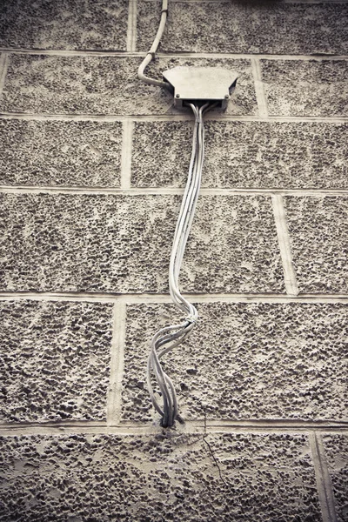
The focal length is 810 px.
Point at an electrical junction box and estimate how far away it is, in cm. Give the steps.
Position in the image: (201, 84)
Edges: (164, 79), (234, 86)
Span in pixels = sqrt((234 - 164)^2 + (86 - 79)^2) = 70 px
Actual span ≈ 21.0 cm
Distance = focal length * actual span / span in pixels = 810 * 21.0 / 70 = 243.0 cm
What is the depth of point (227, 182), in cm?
228.5
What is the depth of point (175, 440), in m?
1.880
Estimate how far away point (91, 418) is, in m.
1.899
